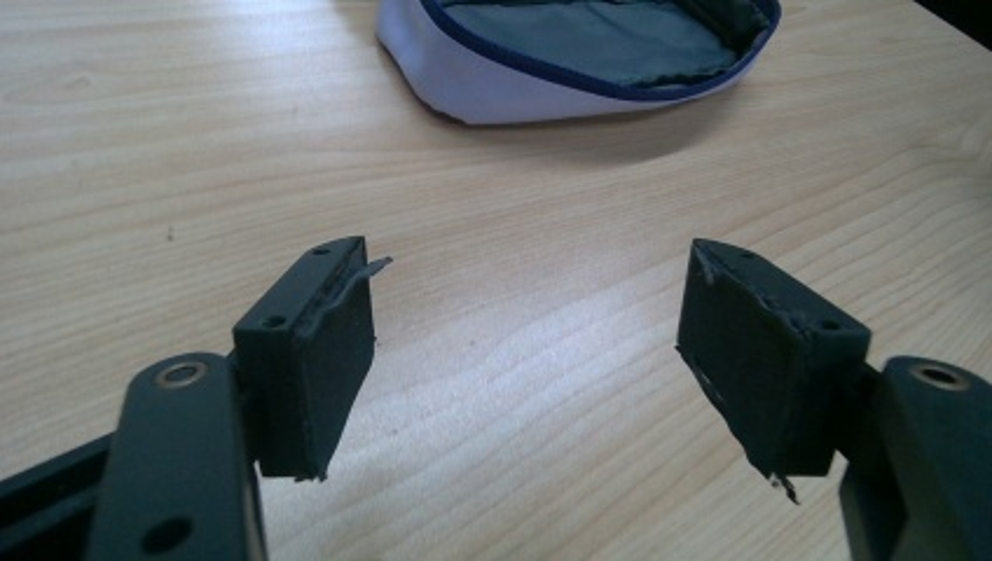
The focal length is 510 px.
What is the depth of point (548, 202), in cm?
22.0
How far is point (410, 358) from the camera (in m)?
0.17
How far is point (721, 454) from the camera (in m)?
0.17
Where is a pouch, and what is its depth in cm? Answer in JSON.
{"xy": [511, 61], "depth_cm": 20.3}
